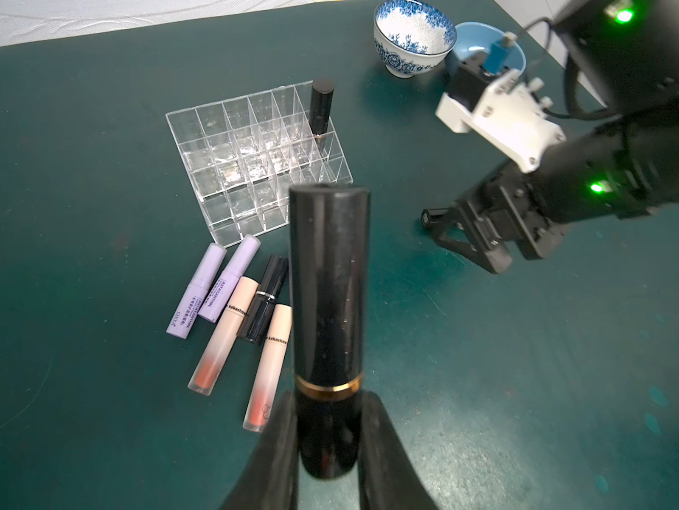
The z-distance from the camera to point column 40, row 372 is 213 mm.
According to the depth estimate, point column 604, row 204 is 181 mm from the camera.
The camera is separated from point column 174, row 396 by 225 mm.
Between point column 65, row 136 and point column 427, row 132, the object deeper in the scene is point column 427, row 132.
